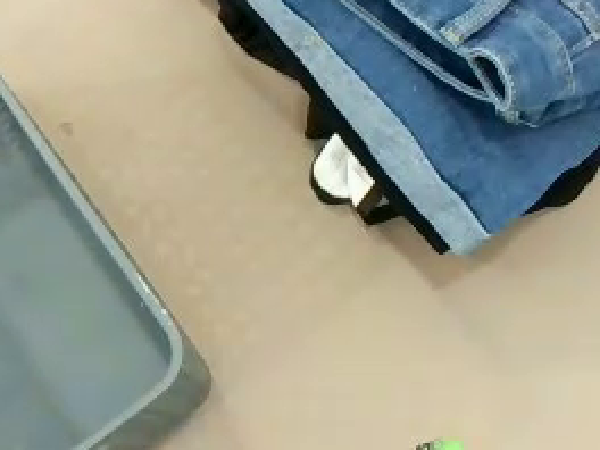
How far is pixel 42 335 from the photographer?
1.686 feet

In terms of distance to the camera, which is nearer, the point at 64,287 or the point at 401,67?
the point at 401,67

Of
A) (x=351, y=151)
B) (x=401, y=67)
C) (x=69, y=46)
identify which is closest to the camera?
(x=401, y=67)

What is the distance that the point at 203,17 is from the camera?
0.577 metres

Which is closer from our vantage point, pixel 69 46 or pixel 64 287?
pixel 64 287

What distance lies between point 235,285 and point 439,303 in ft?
0.421

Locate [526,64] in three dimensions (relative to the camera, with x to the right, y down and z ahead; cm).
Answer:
(11.4, -7.8, 39.3)

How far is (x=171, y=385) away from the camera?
0.383m

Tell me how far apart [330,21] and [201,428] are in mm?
253

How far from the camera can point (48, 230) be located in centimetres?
53.6

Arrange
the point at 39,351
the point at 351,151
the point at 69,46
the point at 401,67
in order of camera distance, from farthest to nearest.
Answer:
1. the point at 69,46
2. the point at 39,351
3. the point at 351,151
4. the point at 401,67

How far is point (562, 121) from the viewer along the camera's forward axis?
42.6 centimetres

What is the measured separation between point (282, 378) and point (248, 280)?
66 mm

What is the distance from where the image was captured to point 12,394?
1.651 ft

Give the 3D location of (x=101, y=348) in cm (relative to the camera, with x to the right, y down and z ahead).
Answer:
(-12.5, 7.9, 50.8)

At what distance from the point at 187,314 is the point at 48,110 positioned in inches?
7.32

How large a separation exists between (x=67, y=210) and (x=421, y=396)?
0.860 ft

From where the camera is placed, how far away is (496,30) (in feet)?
1.323

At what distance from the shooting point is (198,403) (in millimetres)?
495

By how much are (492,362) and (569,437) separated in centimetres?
6.7

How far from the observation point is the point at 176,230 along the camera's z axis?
20.92 inches

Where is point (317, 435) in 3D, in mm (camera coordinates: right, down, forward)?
(12, 126, 484)
